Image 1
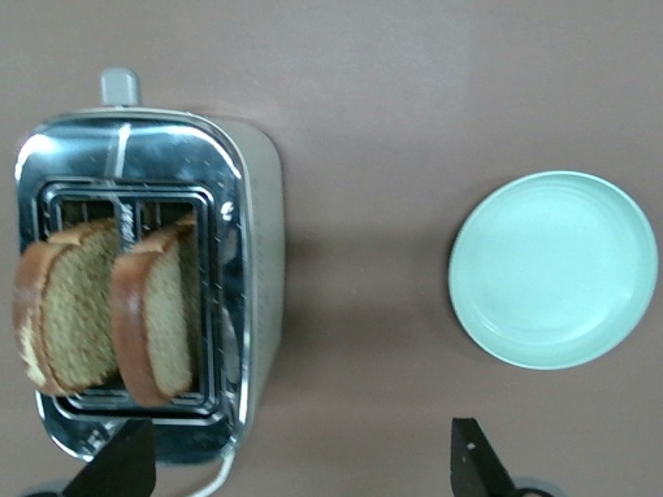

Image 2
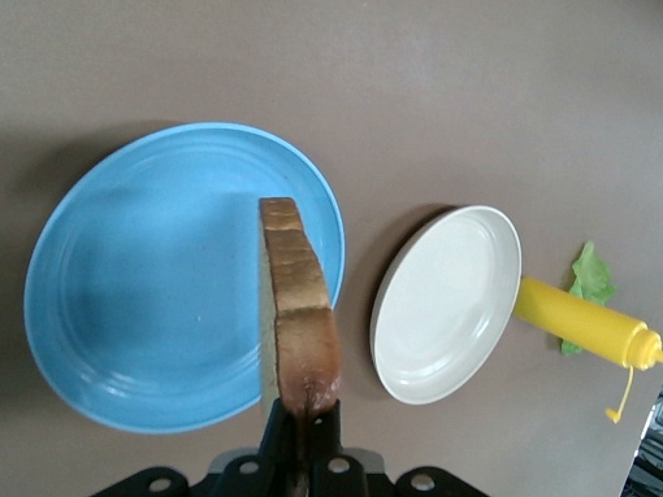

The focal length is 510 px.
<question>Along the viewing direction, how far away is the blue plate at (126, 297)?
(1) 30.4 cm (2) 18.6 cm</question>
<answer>1</answer>
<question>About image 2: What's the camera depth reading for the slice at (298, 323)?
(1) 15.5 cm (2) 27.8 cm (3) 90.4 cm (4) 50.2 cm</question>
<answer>1</answer>
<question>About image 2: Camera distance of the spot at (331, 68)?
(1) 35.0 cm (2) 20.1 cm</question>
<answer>1</answer>
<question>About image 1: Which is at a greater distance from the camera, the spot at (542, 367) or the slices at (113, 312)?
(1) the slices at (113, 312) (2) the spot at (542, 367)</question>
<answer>2</answer>
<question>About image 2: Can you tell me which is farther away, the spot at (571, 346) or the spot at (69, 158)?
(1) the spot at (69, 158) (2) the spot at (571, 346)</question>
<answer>2</answer>
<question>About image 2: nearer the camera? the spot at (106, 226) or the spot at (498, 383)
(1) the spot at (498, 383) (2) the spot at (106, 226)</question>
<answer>2</answer>
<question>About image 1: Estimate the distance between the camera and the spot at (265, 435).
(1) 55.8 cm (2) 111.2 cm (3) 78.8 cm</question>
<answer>1</answer>
